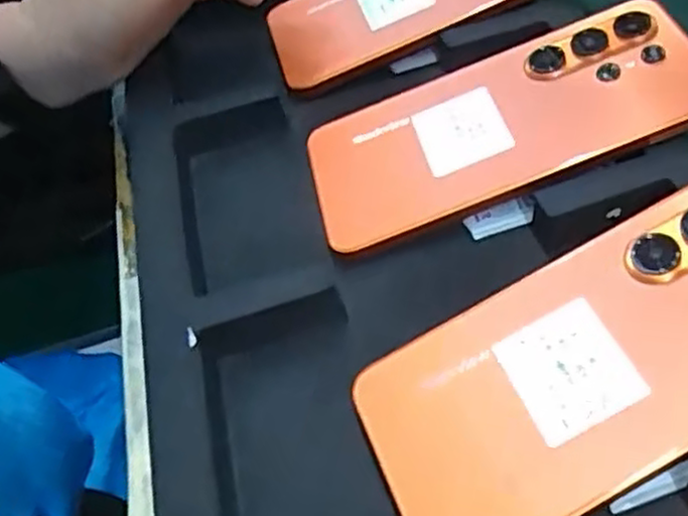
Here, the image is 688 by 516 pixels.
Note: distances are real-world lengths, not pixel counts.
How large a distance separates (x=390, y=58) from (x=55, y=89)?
0.521ft

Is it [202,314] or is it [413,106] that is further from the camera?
[413,106]

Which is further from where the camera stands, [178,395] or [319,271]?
[319,271]

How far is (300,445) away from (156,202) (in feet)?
0.387

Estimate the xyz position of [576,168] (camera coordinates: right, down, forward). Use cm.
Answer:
(9.1, -3.5, 27.9)

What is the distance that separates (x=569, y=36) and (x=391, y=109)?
0.086 m

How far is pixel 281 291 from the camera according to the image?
27.7cm

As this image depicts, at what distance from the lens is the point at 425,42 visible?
0.359 m

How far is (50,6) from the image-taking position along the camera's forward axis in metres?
0.340

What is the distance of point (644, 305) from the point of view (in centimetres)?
23.7

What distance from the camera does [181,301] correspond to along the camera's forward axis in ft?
0.931

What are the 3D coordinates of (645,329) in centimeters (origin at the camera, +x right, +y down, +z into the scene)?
(9.7, 2.3, 23.2)

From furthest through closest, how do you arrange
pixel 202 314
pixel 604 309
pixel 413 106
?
pixel 413 106 > pixel 202 314 > pixel 604 309

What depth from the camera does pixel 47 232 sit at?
1.946 ft

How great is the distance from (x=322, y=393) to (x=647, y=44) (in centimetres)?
19.5

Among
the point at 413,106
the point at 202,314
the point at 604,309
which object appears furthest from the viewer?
the point at 413,106

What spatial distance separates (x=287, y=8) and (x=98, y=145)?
0.642 ft

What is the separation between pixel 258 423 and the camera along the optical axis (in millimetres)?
268

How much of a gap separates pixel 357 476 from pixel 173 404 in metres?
0.065

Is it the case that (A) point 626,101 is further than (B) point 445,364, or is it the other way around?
(A) point 626,101

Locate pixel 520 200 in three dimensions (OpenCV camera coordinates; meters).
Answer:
(0.071, -0.023, 0.292)

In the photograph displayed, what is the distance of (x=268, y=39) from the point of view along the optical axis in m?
0.402

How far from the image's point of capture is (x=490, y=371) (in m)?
0.245
